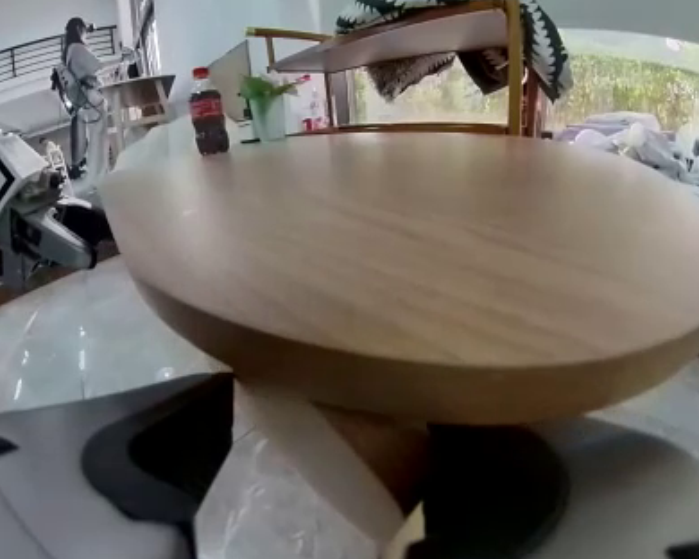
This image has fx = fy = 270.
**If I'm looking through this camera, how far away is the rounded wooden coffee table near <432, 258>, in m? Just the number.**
0.057

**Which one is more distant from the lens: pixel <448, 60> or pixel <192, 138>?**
pixel <192, 138>

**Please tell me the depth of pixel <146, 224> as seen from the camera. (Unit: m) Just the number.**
0.093

